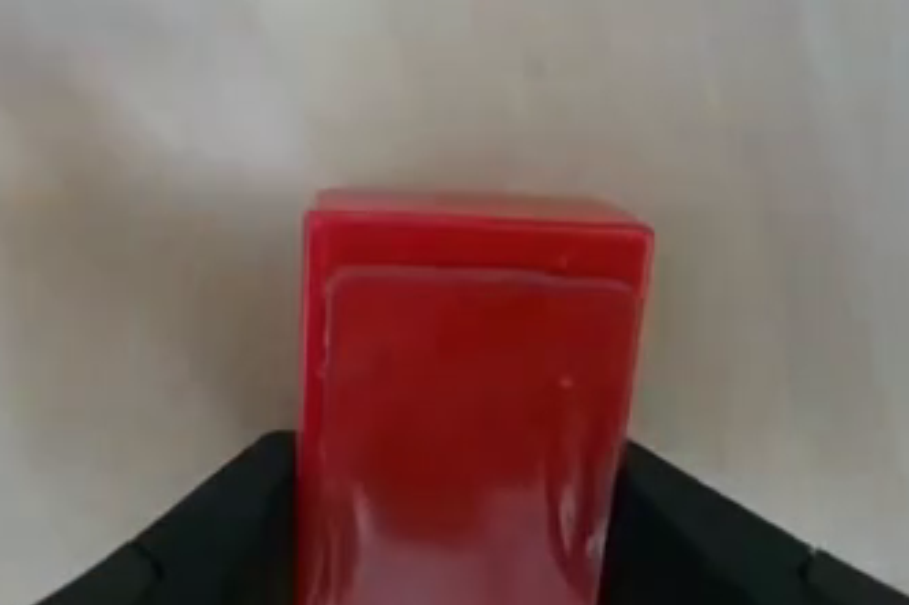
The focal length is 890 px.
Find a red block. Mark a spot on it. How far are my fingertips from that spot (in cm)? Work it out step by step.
Where the fingertips would meet: pixel (438, 472), depth ~ 11.0 cm
Red block: pixel (472, 291), depth ~ 9.0 cm
Ahead = object depth - fingertip depth = 9.0 - 11.0 = -2.0 cm
Right of the fingertips ~ 0.2 cm
Down from the fingertips ~ -2.2 cm
Straight-line distance = sqrt(ahead**2 + right**2 + down**2) = sqrt((-2.0)**2 + 0.2**2 + (-2.2)**2) = 3.0 cm
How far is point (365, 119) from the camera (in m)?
0.104
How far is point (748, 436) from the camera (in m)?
0.112
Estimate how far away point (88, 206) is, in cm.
10.8
